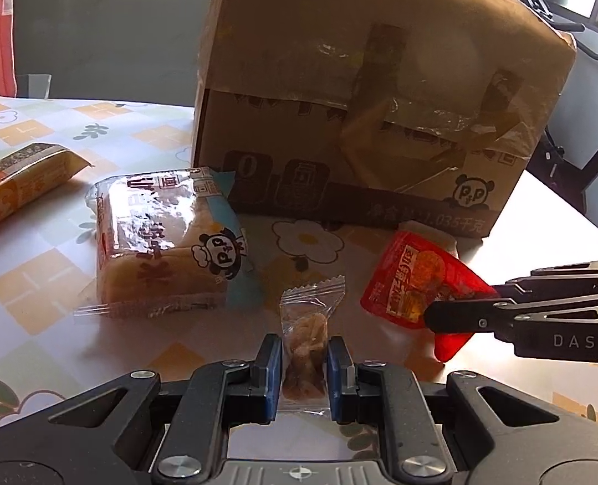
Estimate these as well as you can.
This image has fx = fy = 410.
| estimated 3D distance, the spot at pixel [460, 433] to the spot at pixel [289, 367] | 7cm |
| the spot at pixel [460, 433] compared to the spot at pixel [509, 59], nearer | The spot at pixel [460, 433] |
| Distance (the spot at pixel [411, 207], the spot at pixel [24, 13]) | 139cm |
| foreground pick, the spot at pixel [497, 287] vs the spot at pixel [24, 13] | The spot at pixel [497, 287] |
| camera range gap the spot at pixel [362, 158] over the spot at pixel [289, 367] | 14cm |
